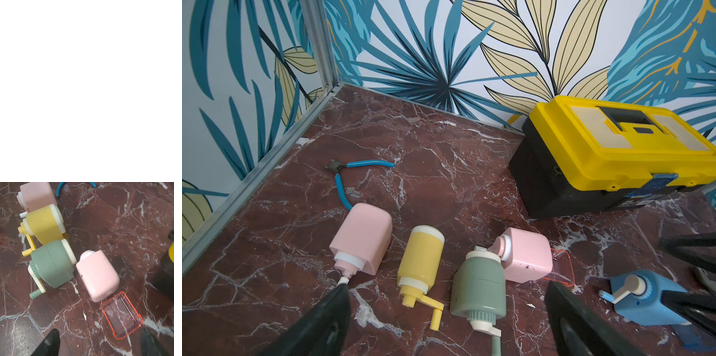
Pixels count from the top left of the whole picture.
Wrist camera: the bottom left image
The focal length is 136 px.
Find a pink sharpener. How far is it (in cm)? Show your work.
Position in the image: (97, 275)
Opposite edges: (82, 281), (112, 266)
Apparent size = √((112 - 82)² + (281 - 266)²) = 34 px
True size ≈ 5.4 cm
Distance = focal length × true size / apparent size = 136 × 5.4 / 34 = 21.6 cm
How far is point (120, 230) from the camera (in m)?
0.35
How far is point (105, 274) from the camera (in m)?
0.22
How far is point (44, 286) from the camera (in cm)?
29.2
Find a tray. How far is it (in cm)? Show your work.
Position in the image: (122, 314)
Opposite edges: (108, 323), (134, 308)
Apparent size = √((134 - 108)² + (323 - 308)²) = 30 px
True size ≈ 5.8 cm
Distance = focal length × true size / apparent size = 136 × 5.8 / 30 = 26.3 cm
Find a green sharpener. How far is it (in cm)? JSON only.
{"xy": [51, 264], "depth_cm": 22.6}
